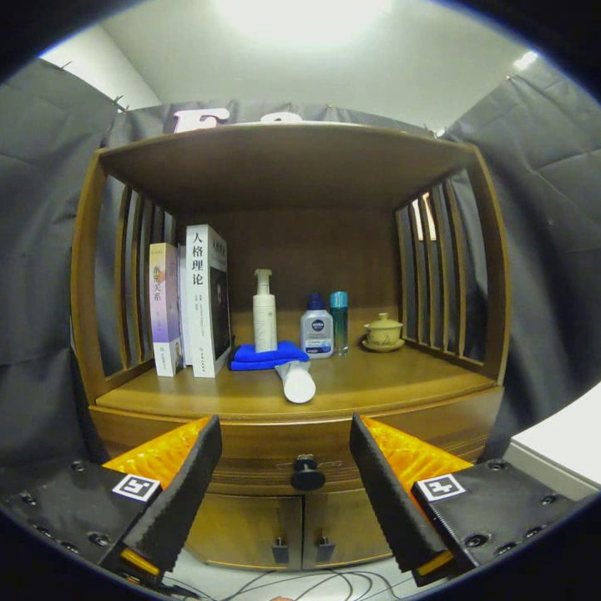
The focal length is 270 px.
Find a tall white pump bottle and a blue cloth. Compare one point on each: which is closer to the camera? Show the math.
Tall white pump bottle: at (265, 315), depth ≈ 50.3 cm
Blue cloth: at (249, 360), depth ≈ 44.3 cm
Comparison: 44.3 < 50.3
Closer to the camera: blue cloth
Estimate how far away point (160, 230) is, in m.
0.500
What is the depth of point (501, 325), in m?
0.280
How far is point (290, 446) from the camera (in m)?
0.261
